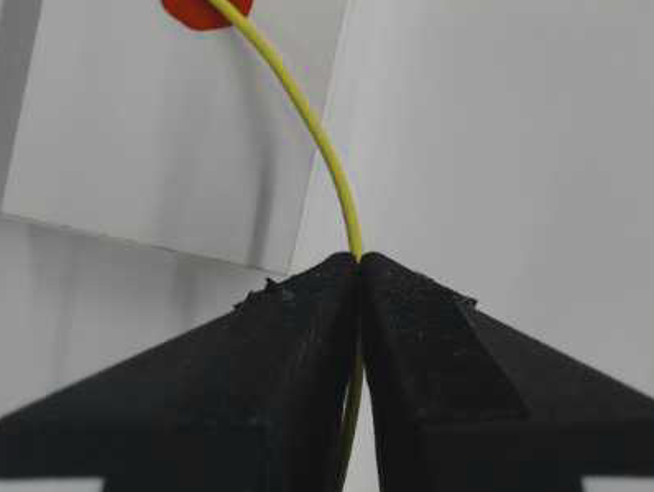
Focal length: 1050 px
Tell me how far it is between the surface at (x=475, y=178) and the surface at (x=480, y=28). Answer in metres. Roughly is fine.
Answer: Roughly 0.03 metres
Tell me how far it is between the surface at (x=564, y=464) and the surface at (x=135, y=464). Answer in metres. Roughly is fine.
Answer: Roughly 0.03 metres
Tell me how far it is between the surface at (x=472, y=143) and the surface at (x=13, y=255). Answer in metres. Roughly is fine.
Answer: Roughly 0.10 metres
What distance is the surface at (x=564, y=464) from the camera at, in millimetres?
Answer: Roughly 72 millimetres
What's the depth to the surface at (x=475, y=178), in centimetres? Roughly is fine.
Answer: Roughly 22 centimetres
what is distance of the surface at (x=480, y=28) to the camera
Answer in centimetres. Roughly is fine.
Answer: Roughly 22 centimetres
